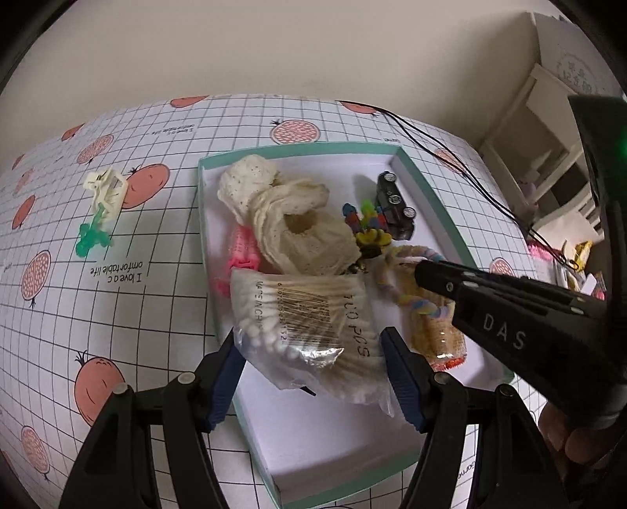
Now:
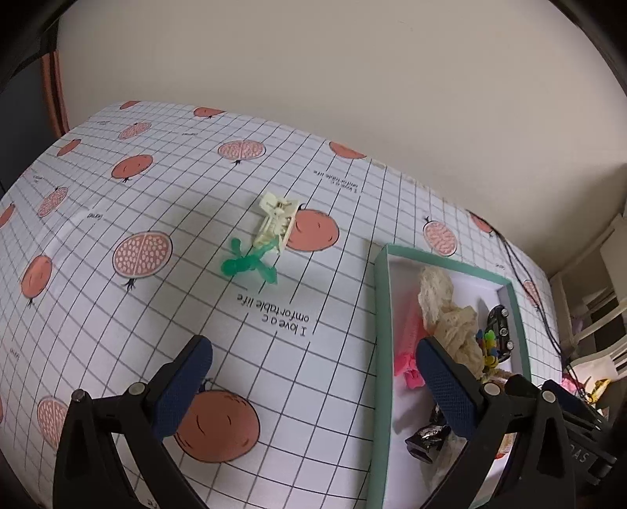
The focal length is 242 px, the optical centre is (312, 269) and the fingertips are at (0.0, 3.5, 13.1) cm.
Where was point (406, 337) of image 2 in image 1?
[233, 242]
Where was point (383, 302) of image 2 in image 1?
[201, 217]
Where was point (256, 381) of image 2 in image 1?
[112, 339]
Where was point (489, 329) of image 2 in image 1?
[375, 202]
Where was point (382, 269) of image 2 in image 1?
[199, 187]
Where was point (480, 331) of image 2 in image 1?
[348, 205]
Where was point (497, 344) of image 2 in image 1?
[386, 215]
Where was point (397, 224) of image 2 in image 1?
[237, 139]
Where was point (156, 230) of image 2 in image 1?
[41, 250]
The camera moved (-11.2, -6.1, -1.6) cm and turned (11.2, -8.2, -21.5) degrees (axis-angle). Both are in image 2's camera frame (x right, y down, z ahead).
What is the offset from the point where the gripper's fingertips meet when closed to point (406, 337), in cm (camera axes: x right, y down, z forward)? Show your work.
In image 1: (233, 242)
Lens distortion: too large to triangulate
Estimated depth: about 19.7 cm
Right of the camera: about 8.3 cm
Down from the camera: about 6.0 cm
Offset = (right, down, depth) - fingertips = (8.3, 6.0, 19.7) - (0.0, 3.5, 13.1) = (8.3, 2.5, 6.6) cm
Would closing now pinch that exact spot? no
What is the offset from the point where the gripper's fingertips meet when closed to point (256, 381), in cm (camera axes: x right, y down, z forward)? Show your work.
In image 1: (112, 339)
Lens distortion: too large to triangulate
Estimated depth: about 17.0 cm
Right of the camera: about -4.3 cm
Down from the camera: about 8.7 cm
Offset = (right, down, depth) - fingertips = (-4.3, 8.7, 17.0) - (0.0, 3.5, 13.1) = (-4.3, 5.2, 3.9) cm
Would closing now pinch that exact spot? no
